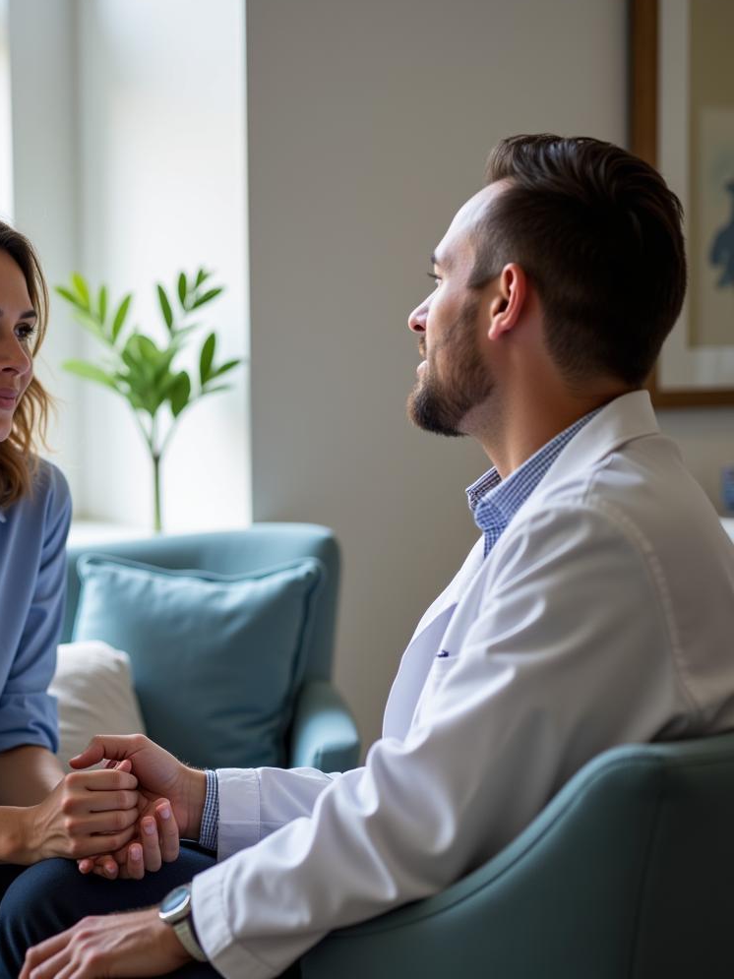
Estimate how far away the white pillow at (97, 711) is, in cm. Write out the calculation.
Edge pixels: (67, 643), (67, 766)
True span ≈ 21.8 cm
Span in pixels = 766 − 643 = 123 px
Focal length ≈ 1300 px
Depth = focal length × true span ÷ span in pixels = 1300 × 21.8 ÷ 123 = 230.4 cm
